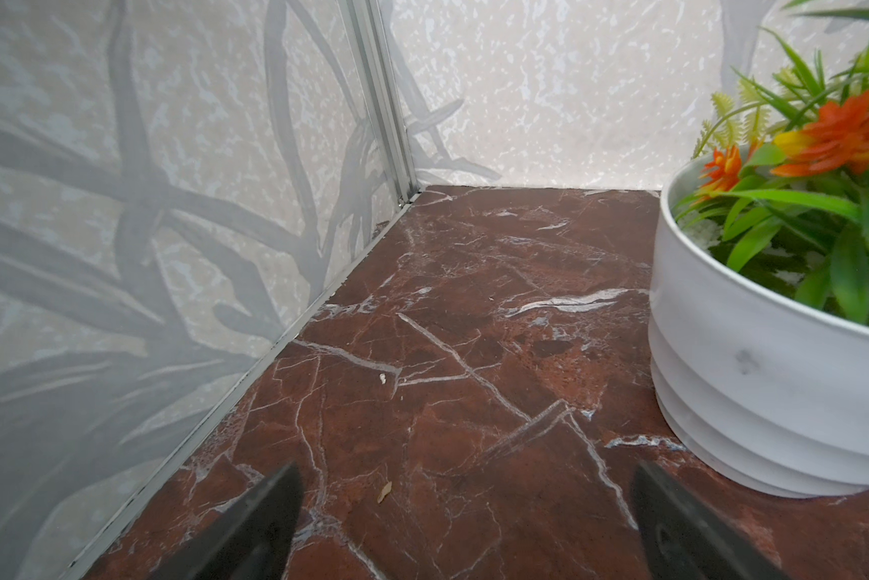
How far in the gripper's pointing direction does the white flower pot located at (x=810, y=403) lie beyond the fingertips? Answer in cm. Digits only.
=> 1.5
I'm aiming for the white flower pot: left or right from here?
=> right
Where does the white flower pot lie vertically with respect to the gripper's line of approach, according to the wrist camera? Answer in cm. Digits only. Positive means up.
=> 1.3
